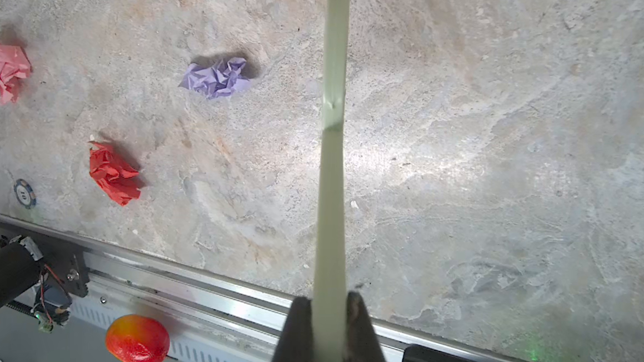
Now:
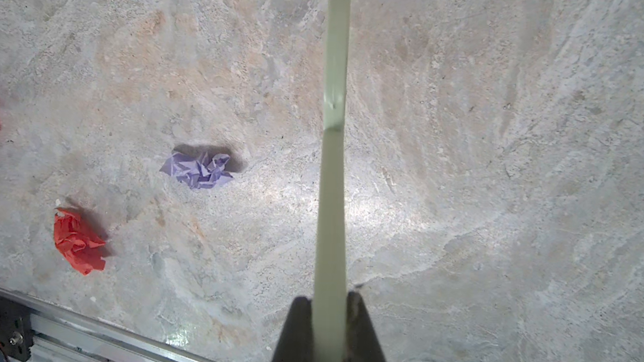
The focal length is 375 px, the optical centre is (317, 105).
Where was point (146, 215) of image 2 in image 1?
[172, 139]
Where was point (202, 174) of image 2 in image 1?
[219, 81]
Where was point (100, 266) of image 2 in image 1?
[136, 195]
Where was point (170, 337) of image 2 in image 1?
[210, 263]
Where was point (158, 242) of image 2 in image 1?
[187, 166]
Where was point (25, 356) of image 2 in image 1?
[83, 291]
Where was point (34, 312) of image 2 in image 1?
[86, 250]
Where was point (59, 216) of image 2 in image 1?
[93, 150]
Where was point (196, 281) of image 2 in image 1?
[227, 202]
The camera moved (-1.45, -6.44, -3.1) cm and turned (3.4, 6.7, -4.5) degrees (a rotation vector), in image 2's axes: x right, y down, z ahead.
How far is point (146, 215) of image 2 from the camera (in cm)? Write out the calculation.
Same point in image 1: (172, 139)
Lens distortion: small, but non-square pixels can throw off triangulation
Depth by eye: about 37.6 cm
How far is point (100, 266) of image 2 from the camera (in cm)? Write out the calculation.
Same point in image 1: (136, 195)
Lens distortion: small, but non-square pixels can throw off triangulation
Depth by eye: about 39.6 cm
